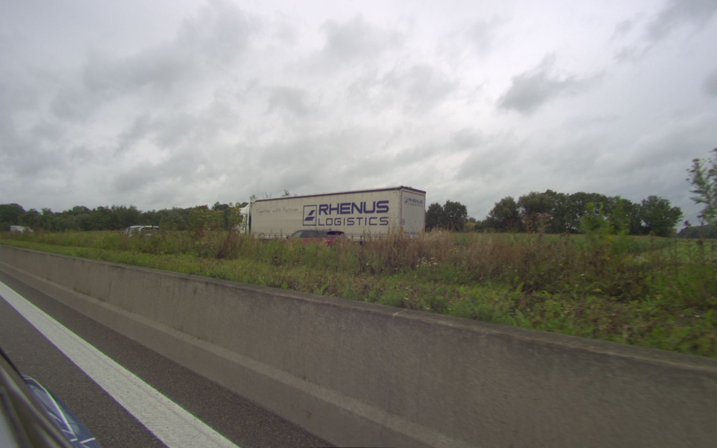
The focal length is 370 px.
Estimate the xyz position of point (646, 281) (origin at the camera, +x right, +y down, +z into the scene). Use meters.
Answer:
(2.53, 0.49, 3.21)

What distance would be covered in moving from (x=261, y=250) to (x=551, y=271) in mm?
4695

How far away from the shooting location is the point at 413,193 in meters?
18.8

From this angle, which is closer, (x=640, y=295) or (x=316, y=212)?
(x=640, y=295)

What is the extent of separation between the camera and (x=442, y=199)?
19852 millimetres

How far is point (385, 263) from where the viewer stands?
203 inches

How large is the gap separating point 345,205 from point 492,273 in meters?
18.2

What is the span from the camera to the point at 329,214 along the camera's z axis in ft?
74.6

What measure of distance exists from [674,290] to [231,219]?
654cm

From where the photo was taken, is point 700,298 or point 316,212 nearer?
point 700,298

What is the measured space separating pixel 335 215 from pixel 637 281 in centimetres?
1963

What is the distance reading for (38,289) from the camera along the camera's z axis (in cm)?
910

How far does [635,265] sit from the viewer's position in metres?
3.12

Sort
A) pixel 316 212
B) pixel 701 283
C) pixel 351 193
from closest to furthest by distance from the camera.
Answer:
pixel 701 283
pixel 351 193
pixel 316 212

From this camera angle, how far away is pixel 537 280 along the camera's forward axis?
3.79m

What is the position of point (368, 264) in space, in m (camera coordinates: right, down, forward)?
(0.21, 0.54, 4.90)

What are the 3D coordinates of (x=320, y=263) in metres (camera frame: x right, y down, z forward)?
(-0.51, 0.61, 5.78)

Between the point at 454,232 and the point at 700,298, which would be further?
the point at 454,232

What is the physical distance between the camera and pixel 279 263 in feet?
20.1

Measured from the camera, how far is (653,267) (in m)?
3.41

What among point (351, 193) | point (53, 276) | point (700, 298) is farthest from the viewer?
point (351, 193)

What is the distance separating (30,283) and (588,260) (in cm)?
1259

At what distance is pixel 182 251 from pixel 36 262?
4.76 m
